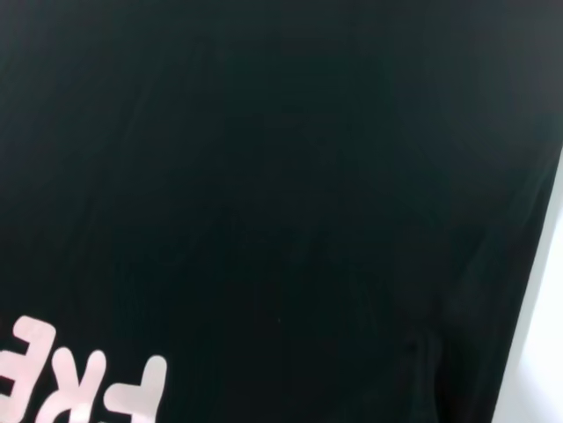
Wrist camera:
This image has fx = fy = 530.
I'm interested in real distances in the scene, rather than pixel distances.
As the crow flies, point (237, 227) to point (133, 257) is 0.064 m.
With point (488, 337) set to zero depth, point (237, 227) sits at 0.070 m.
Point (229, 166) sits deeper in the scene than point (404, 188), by 0.045 m.
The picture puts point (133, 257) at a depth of 0.303 m.
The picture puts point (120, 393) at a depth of 0.264 m.
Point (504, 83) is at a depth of 0.281 m.
